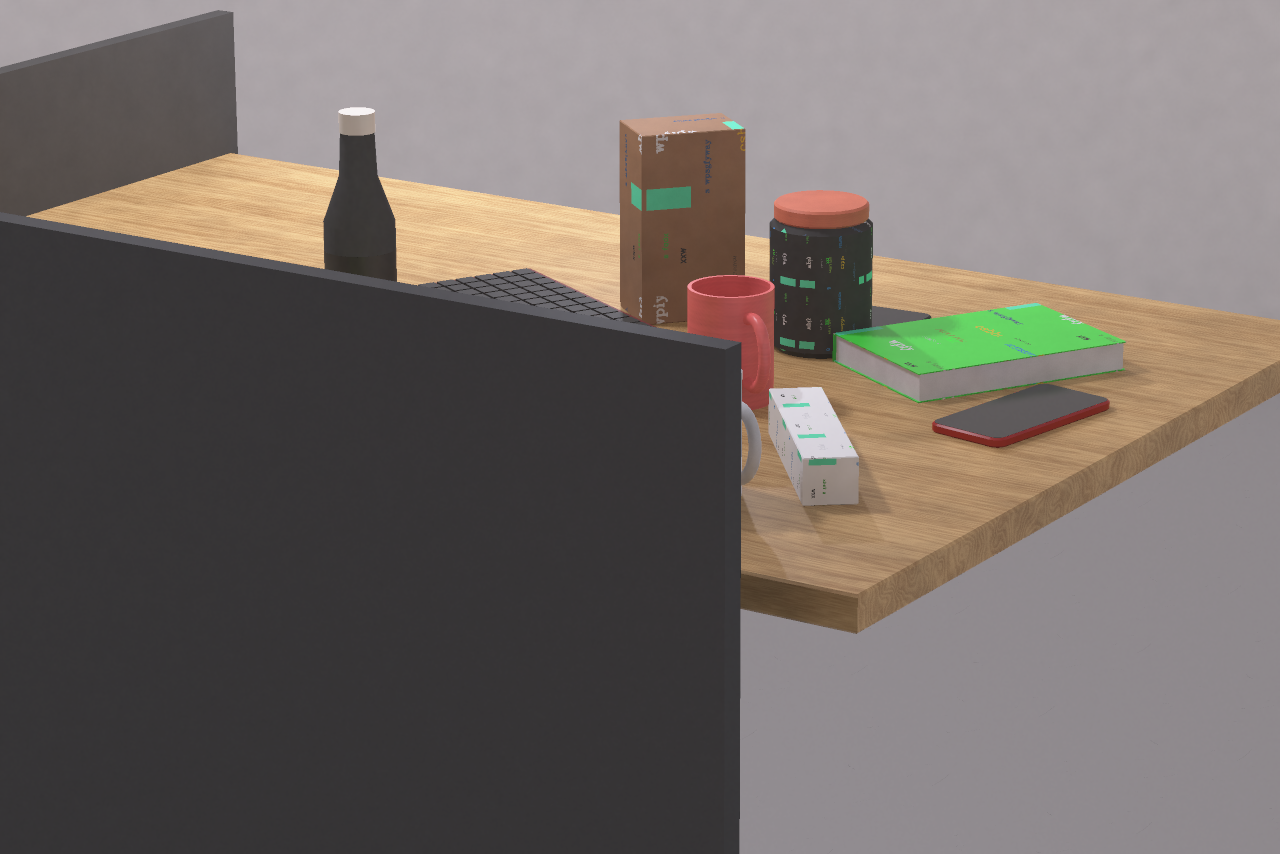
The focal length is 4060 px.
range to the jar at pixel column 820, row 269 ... 3.43 m
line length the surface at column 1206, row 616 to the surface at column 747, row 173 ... 1.47 m
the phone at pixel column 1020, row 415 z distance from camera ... 3.28 m
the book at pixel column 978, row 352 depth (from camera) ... 3.39 m
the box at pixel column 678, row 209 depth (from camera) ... 3.54 m
